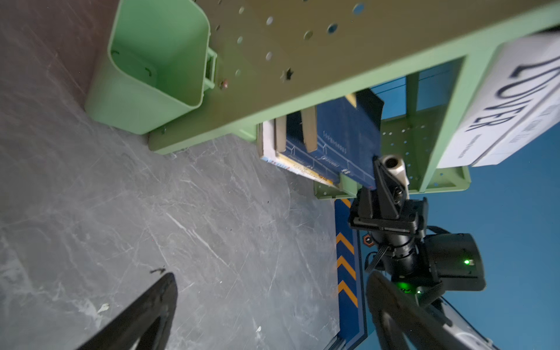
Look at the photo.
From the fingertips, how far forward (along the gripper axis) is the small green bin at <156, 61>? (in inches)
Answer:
Estimated 7.2 inches.
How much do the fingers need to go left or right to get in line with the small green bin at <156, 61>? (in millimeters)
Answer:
130 millimeters to the left, roughly.
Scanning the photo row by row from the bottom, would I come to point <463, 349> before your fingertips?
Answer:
Yes.
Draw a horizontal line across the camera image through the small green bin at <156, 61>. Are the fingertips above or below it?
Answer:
The fingertips appear below the small green bin at <156, 61> in the camera image.
